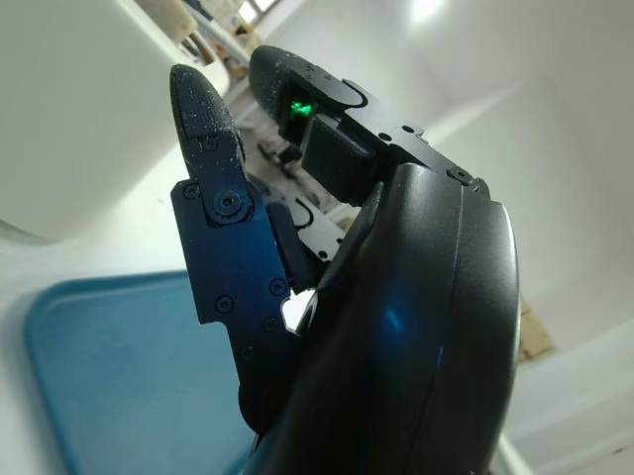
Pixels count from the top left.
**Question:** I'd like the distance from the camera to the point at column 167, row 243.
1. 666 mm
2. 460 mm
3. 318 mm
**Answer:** 3.

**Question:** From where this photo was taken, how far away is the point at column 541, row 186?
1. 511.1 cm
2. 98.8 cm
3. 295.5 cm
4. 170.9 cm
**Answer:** 3.

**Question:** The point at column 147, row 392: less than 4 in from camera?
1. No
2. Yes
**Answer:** 1.

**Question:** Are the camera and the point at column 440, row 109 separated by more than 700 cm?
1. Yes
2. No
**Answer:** 2.

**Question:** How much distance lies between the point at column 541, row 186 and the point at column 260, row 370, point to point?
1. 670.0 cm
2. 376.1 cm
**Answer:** 2.

